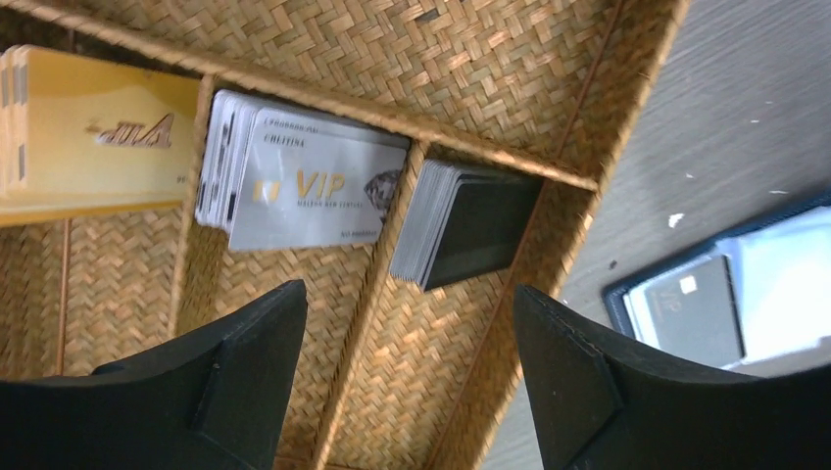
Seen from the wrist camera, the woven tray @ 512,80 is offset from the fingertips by 5 centimeters right.
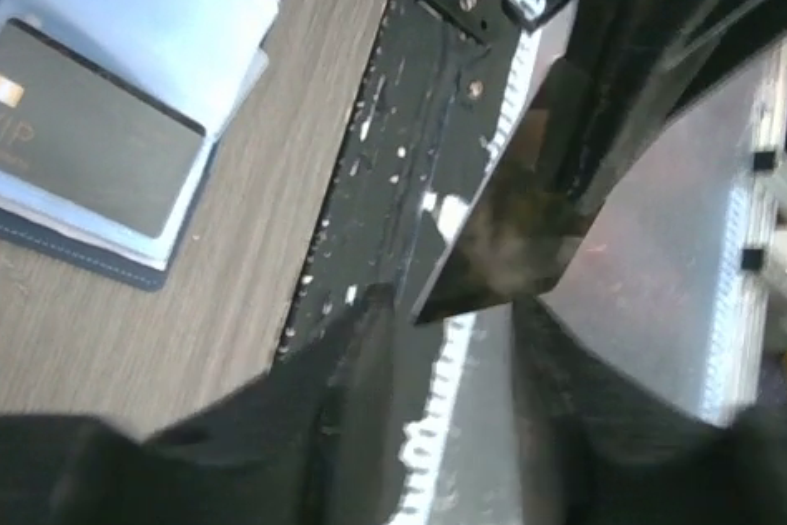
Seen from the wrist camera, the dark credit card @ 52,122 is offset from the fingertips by 15 centimeters left.
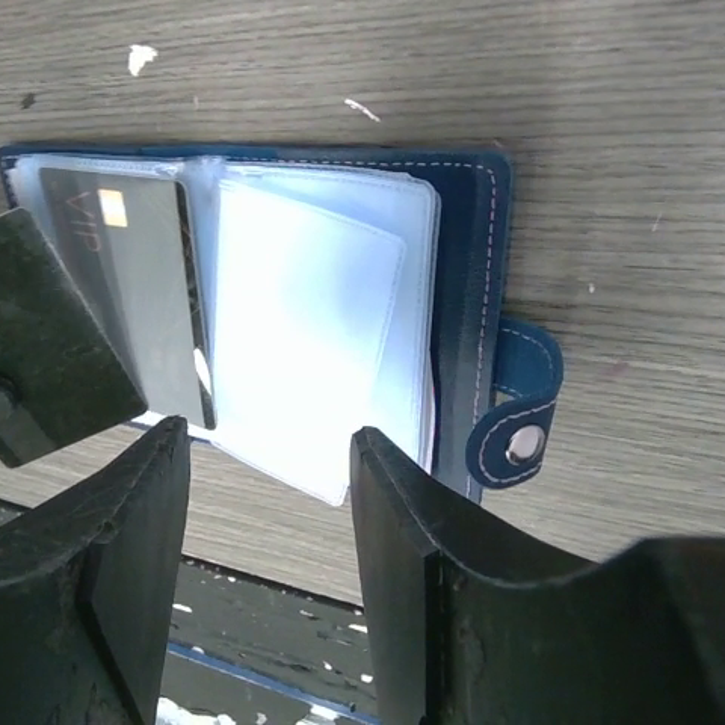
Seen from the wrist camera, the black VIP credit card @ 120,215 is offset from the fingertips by 4 centimeters left.
